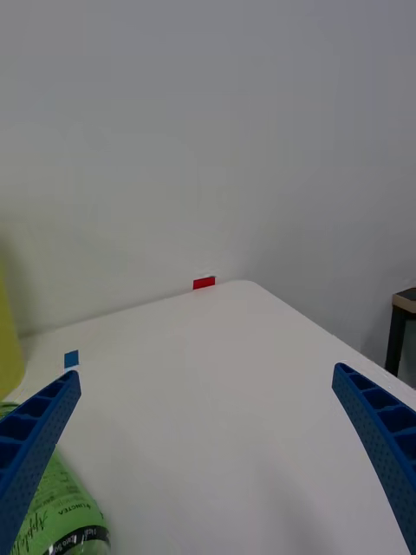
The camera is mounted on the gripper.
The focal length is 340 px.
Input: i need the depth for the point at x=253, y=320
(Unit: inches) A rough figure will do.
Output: 20 inches
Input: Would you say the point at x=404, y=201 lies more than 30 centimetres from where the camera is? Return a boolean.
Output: True
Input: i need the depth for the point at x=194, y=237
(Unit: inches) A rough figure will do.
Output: 23 inches
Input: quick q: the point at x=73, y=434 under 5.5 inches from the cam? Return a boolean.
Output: False
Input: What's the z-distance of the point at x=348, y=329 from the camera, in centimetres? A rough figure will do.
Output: 84 centimetres
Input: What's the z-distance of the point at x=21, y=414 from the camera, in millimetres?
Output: 113 millimetres
